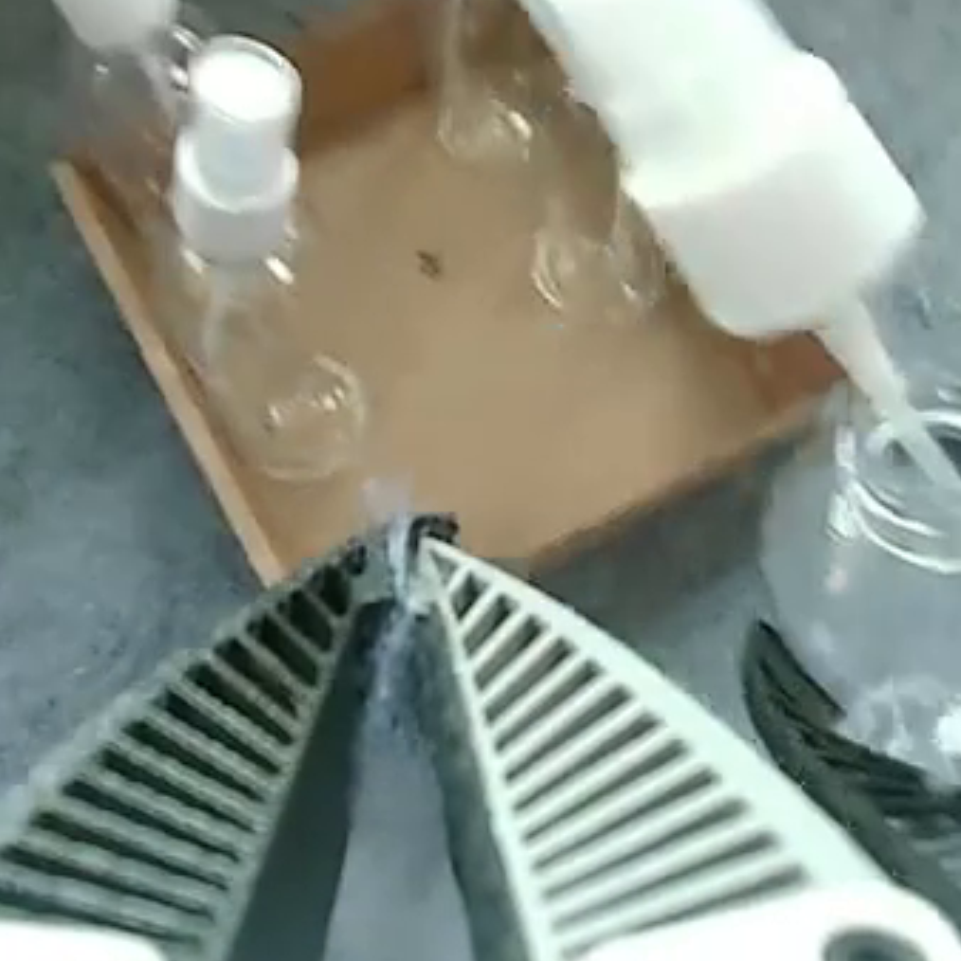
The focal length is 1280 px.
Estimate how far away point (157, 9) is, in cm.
27.0
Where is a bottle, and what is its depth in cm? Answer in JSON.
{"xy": [288, 402], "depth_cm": 35.5}
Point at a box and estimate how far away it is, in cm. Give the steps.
Location: (530, 425)
Edges: (316, 29), (583, 545)
Size in the image = sqrt((583 - 316)**2 + (545 - 29)**2) = 581 px
Actual size ~ 15.9 cm
Depth = focal length * actual size / size in the image = 1280 * 15.9 / 581 = 35.0 cm
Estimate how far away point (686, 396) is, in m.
0.35
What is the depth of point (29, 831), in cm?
9.0
